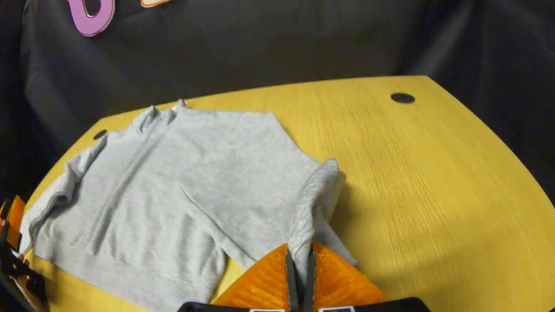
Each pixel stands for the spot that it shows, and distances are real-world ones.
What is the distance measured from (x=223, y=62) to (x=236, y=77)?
6.2 centimetres

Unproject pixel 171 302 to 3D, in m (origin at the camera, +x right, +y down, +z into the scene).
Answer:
(-0.122, 0.184, 0.184)

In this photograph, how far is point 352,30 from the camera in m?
0.49

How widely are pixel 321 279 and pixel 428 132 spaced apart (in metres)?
0.38

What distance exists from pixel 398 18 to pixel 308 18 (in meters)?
0.24

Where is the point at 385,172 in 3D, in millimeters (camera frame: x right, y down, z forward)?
(154, 29, 307)

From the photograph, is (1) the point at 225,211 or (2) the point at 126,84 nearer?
(1) the point at 225,211

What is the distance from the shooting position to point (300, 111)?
0.49 m

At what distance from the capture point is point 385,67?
56.0 centimetres

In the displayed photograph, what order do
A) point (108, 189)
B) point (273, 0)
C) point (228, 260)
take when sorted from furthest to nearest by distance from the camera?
point (273, 0) → point (108, 189) → point (228, 260)

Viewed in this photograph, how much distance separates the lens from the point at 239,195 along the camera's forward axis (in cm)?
30.6

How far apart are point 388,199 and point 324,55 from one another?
465 millimetres

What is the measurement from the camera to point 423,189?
0.27m

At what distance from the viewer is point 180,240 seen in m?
0.26

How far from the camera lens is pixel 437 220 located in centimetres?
22.3

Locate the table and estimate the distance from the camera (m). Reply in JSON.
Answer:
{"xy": [450, 182], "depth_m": 0.261}

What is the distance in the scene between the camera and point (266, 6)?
0.46m

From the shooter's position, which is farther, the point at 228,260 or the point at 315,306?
the point at 228,260
